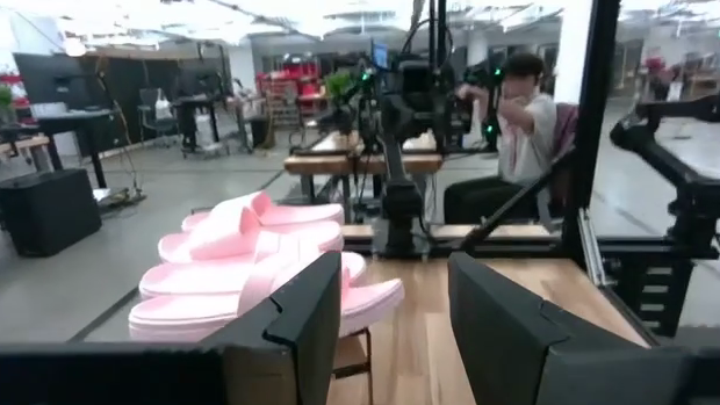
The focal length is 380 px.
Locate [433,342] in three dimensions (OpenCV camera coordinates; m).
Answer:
(0.113, 0.214, 0.569)

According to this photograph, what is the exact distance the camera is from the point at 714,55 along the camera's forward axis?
14.535 ft

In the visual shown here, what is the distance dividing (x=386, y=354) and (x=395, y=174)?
0.359 meters

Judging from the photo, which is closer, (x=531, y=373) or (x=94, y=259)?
(x=531, y=373)

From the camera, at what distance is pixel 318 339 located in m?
0.077

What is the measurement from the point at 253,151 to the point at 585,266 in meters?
5.975

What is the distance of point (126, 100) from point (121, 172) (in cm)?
97.6

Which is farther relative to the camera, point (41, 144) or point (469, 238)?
point (41, 144)

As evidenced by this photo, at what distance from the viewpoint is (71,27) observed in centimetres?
454.9

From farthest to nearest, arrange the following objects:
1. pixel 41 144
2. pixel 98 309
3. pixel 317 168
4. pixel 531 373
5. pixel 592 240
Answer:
pixel 41 144 > pixel 98 309 > pixel 317 168 > pixel 592 240 > pixel 531 373

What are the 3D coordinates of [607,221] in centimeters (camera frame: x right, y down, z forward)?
(202.3, 15.2, 301.0)

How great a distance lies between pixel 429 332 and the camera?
59.3 cm

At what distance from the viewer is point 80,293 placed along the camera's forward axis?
2.489m

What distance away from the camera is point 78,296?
2.459 m

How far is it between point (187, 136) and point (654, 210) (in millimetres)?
5994

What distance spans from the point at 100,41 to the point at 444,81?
5.810 metres

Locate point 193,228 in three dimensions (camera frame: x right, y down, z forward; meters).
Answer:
(-0.248, 0.038, 0.561)

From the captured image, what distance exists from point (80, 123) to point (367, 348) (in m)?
4.502

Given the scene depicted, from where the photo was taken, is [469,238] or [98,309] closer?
[469,238]

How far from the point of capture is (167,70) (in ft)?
17.921

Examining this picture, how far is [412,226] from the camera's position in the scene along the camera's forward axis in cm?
84.0

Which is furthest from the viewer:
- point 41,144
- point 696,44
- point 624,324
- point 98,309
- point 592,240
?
point 696,44

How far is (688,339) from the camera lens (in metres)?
1.823
